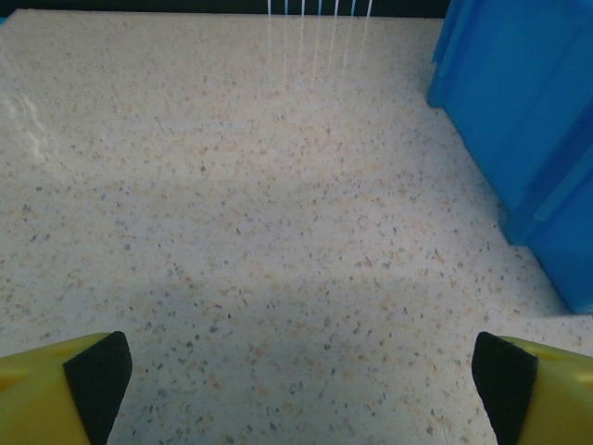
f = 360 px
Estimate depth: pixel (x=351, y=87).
30.4 centimetres.
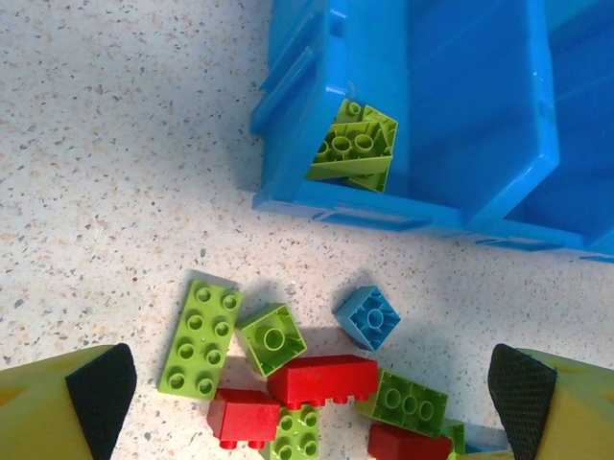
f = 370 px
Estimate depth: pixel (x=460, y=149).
26.7 centimetres.
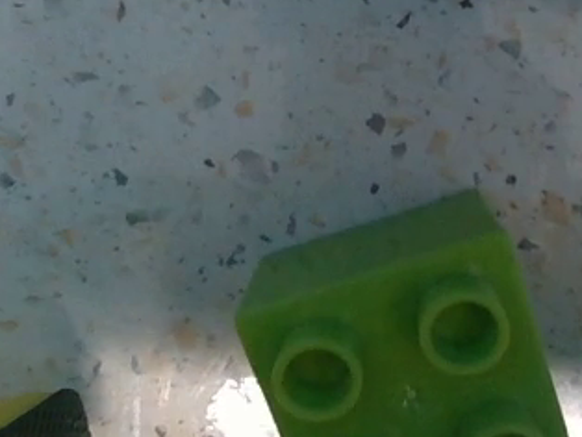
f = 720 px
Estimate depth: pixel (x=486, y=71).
8.9 centimetres.
